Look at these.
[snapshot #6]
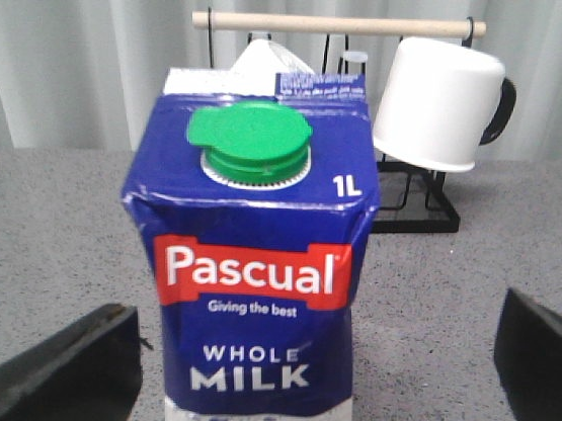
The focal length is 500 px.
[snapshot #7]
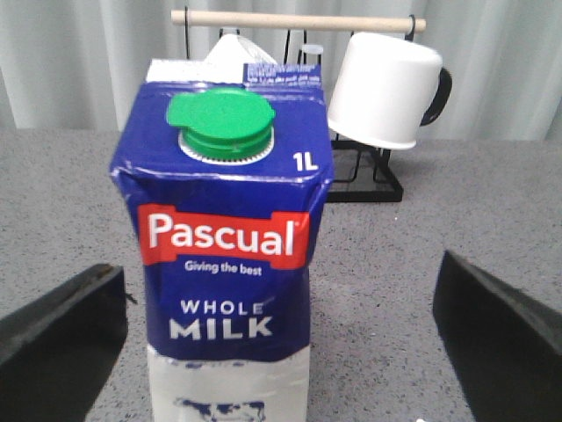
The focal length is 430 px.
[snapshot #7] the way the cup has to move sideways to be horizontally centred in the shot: left.
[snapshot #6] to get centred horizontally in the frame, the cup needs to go left.
